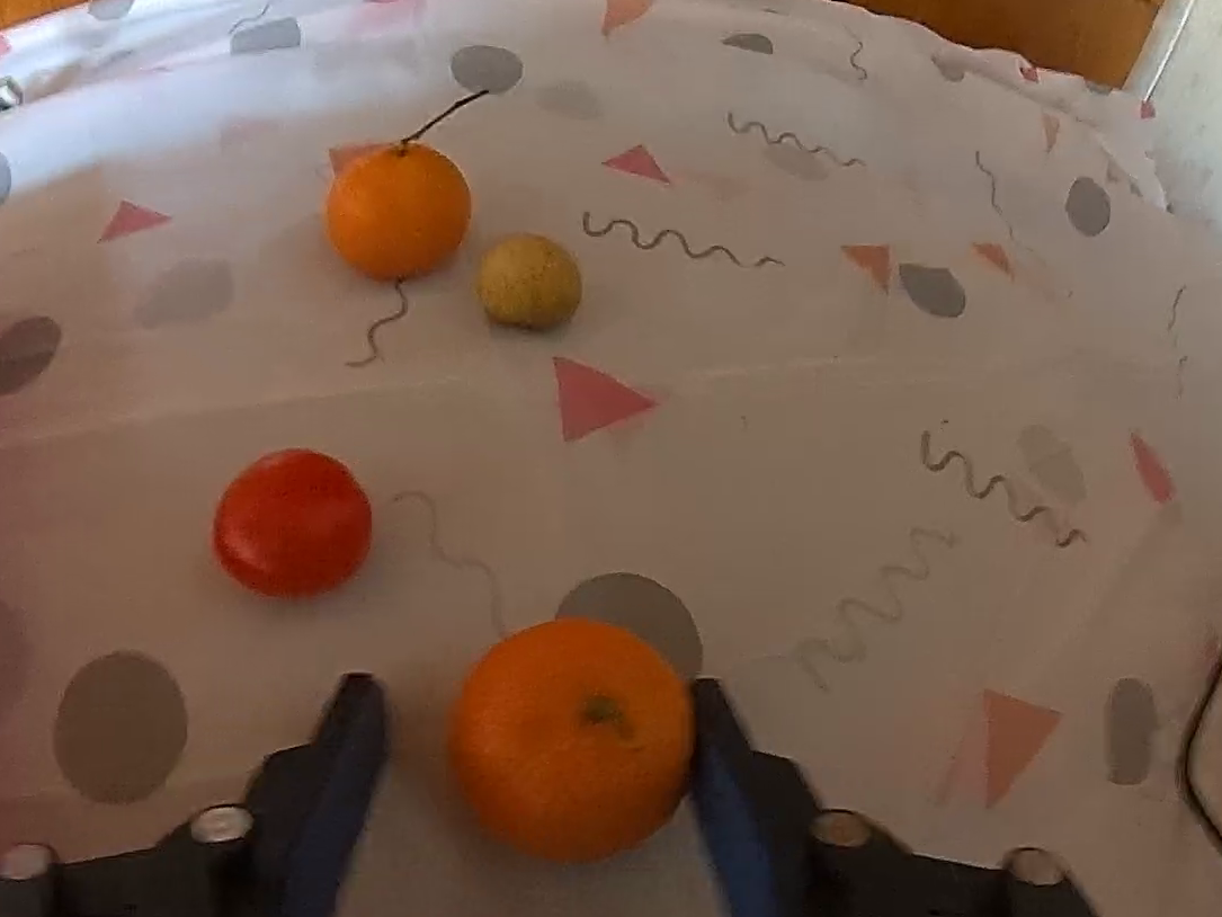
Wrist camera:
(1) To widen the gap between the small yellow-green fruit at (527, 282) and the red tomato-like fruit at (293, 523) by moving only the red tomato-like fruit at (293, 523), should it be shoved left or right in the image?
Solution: left
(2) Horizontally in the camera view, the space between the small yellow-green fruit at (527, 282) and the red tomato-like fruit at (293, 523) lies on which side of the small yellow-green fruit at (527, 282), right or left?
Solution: left
